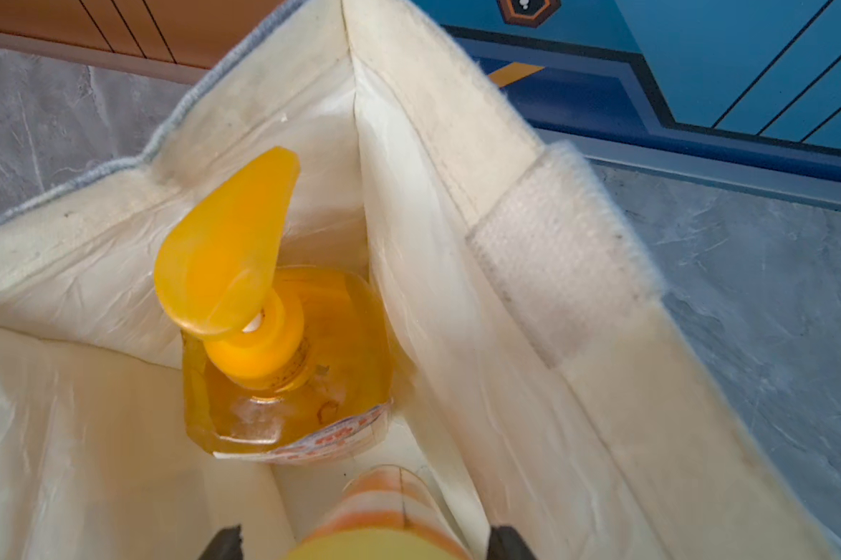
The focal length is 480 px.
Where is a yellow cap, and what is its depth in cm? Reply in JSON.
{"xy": [217, 258], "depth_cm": 12.6}
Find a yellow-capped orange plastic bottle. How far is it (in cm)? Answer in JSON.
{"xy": [284, 333], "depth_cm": 16.1}
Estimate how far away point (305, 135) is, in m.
0.165
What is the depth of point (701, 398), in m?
0.099
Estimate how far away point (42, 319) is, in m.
0.159
